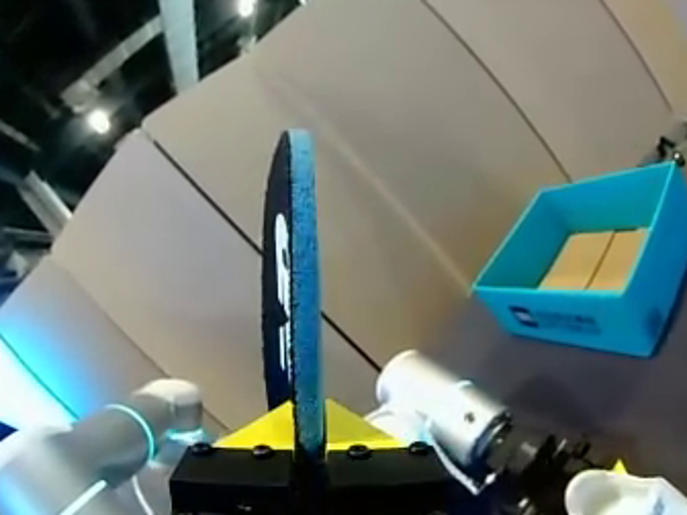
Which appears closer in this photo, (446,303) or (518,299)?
(518,299)

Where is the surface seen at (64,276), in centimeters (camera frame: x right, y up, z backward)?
(-131.6, -10.2, -173.4)

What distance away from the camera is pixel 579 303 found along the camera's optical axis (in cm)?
57.5

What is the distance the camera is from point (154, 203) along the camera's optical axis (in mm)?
1629

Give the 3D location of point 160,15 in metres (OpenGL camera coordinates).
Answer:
(-2.453, 3.314, -4.824)

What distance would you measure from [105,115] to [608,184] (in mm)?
6449

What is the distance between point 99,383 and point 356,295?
50.64 inches

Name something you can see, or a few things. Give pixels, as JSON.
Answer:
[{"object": "insole", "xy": [293, 274]}]

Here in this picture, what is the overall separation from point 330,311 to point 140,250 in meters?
0.853

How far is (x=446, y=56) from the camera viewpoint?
187.7cm

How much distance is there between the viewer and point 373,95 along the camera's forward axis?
74.65 inches

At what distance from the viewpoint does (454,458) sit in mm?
508

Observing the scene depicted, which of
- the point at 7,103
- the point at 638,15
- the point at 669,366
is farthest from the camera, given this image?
the point at 7,103

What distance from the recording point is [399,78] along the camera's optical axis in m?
1.888

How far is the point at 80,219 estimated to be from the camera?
1648mm

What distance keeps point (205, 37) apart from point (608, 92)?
227.86 inches

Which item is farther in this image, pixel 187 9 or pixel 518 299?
pixel 187 9

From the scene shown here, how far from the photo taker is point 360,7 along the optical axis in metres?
1.795
